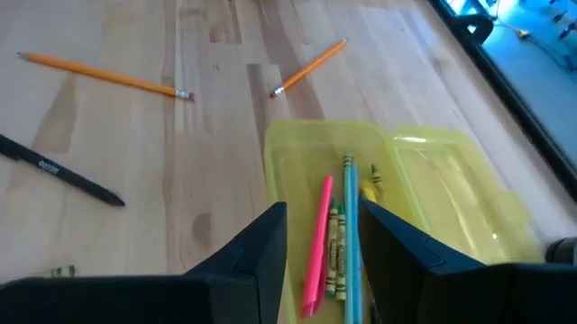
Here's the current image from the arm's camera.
three-part end effector move to the orange pencil at <73, 67>: 10.0 inches left, 1.7 inches up and 9.4 inches forward
lateral correction for the black pen: Left
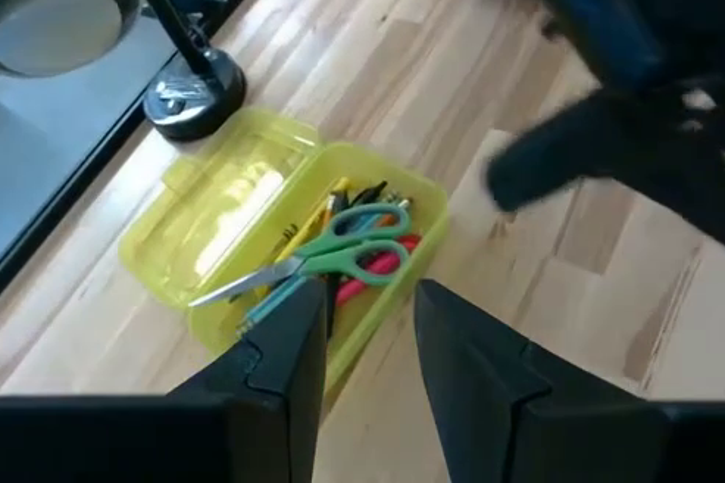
lateral correction for the box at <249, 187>: Left
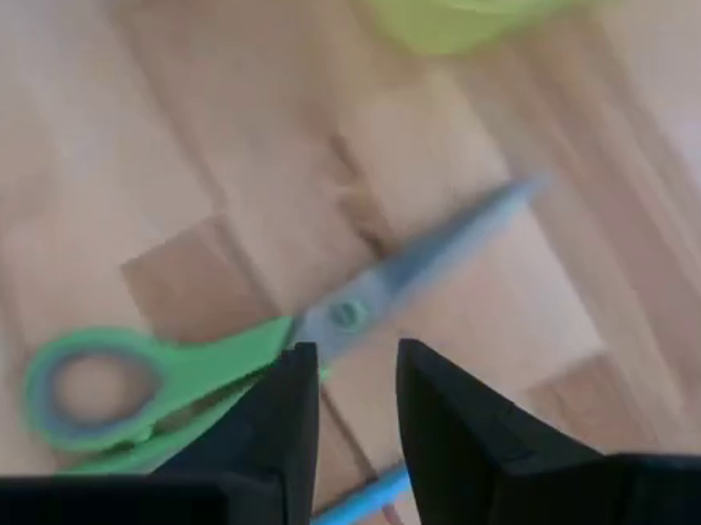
lateral correction for the green-handled scissors: Left
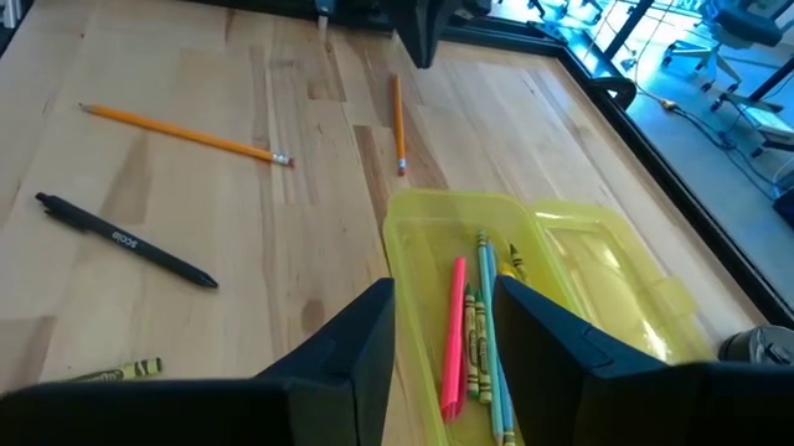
lateral correction for the orange pencil at <101, 110>: Left
